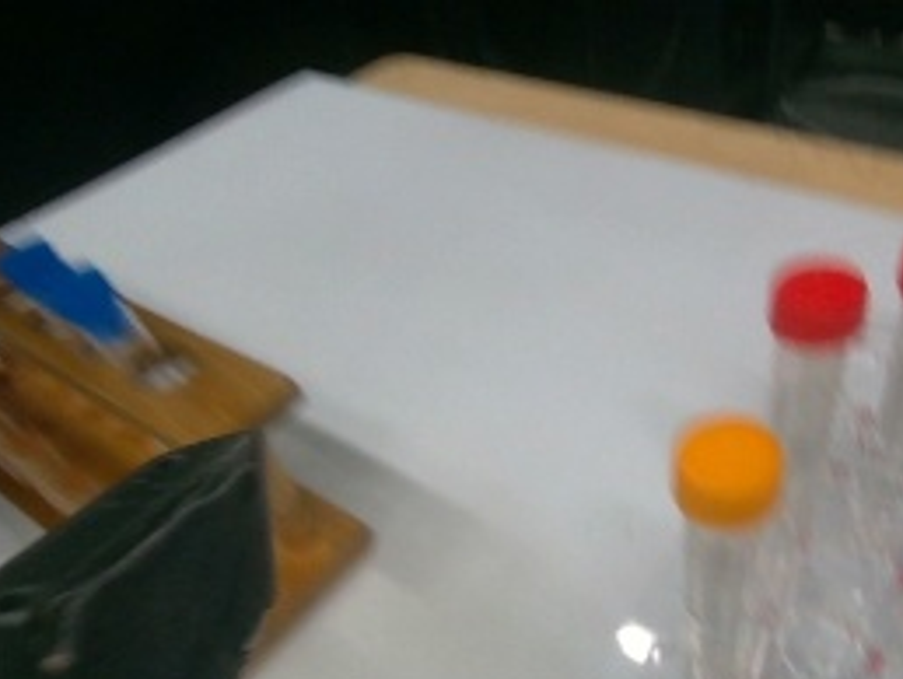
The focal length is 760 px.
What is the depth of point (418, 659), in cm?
25.3
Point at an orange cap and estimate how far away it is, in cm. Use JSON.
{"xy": [726, 456], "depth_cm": 14.2}
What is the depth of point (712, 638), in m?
0.173
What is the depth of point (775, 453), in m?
0.143
